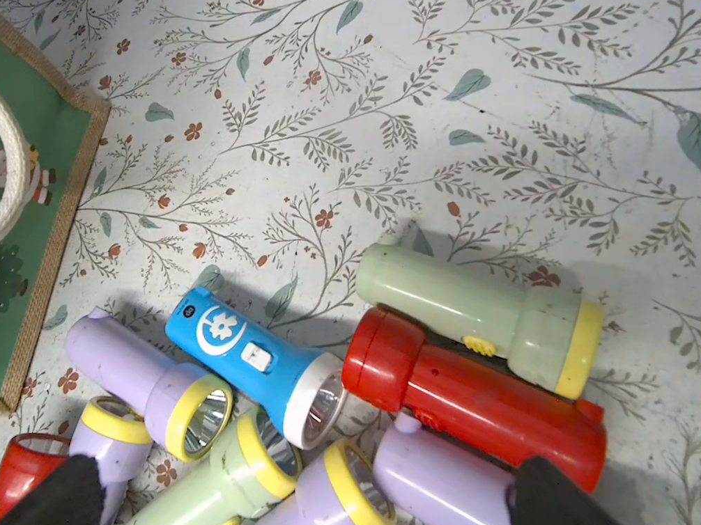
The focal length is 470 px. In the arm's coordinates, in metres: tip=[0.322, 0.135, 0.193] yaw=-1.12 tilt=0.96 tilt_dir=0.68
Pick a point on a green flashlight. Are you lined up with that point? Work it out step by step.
Green flashlight: pixel (245, 477)
Going straight down, the gripper lands at: (408, 472)
Gap right in the picture ≈ -0.079 m
Gap up in the picture ≈ -0.003 m
Picture right, in the arm's axes = (cos(yaw), sin(yaw)) = (cos(-1.12), sin(-1.12)) = (0.436, -0.900)
Picture up, in the arm's axes = (-sin(yaw), cos(yaw)) = (0.900, 0.436)
Move = gap right × picture right + gap up × picture up = -0.079 × (0.436, -0.900) + (-0.003) × (0.900, 0.436) = (-0.037, 0.070) m
Goal = tip + move = (0.322, 0.135) + (-0.037, 0.070) = (0.285, 0.205) m
Distance to move = √((-0.037)² + 0.070²) = 0.079 m
Lined up (within 0.02 m)? 0.079 ≥ 0.02, so no
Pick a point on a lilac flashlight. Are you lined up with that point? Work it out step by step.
Lilac flashlight: pixel (436, 480)
Going straight down, the gripper lands at: (408, 472)
Gap right in the picture ≈ 0.012 m
Gap up in the picture ≈ -0.003 m
Picture right, in the arm's axes = (cos(yaw), sin(yaw)) = (cos(-1.12), sin(-1.12)) = (0.436, -0.900)
Picture up, in the arm's axes = (-sin(yaw), cos(yaw)) = (0.900, 0.436)
Move = gap right × picture right + gap up × picture up = 0.012 × (0.436, -0.900) + (-0.003) × (0.900, 0.436) = (0.003, -0.012) m
Goal = tip + move = (0.322, 0.135) + (0.003, -0.012) = (0.325, 0.123) m
Distance to move = √(0.003² + (-0.012)²) = 0.012 m
Lined up (within 0.02 m)? 0.012 < 0.02, so yes
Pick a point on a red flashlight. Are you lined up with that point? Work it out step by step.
Red flashlight: pixel (464, 399)
Going straight down, the gripper lands at: (408, 472)
Gap right in the picture ≈ 0.028 m
Gap up in the picture ≈ 0.029 m
Picture right, in the arm's axes = (cos(yaw), sin(yaw)) = (cos(-1.12), sin(-1.12)) = (0.436, -0.900)
Picture up, in the arm's axes = (-sin(yaw), cos(yaw)) = (0.900, 0.436)
Move = gap right × picture right + gap up × picture up = 0.028 × (0.436, -0.900) + 0.029 × (0.900, 0.436) = (0.038, -0.013) m
Goal = tip + move = (0.322, 0.135) + (0.038, -0.013) = (0.360, 0.122) m
Distance to move = √(0.038² + (-0.013)²) = 0.040 m
Lined up (within 0.02 m)? 0.040 ≥ 0.02, so no
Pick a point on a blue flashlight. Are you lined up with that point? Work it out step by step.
Blue flashlight: pixel (287, 375)
Going straight down, the gripper lands at: (408, 472)
Gap right in the picture ≈ -0.058 m
Gap up in the picture ≈ 0.041 m
Picture right, in the arm's axes = (cos(yaw), sin(yaw)) = (cos(-1.12), sin(-1.12)) = (0.436, -0.900)
Picture up, in the arm's axes = (-sin(yaw), cos(yaw)) = (0.900, 0.436)
Move = gap right × picture right + gap up × picture up = -0.058 × (0.436, -0.900) + 0.041 × (0.900, 0.436) = (0.012, 0.070) m
Goal = tip + move = (0.322, 0.135) + (0.012, 0.070) = (0.334, 0.205) m
Distance to move = √(0.012² + 0.070²) = 0.071 m
Lined up (within 0.02 m)? 0.071 ≥ 0.02, so no
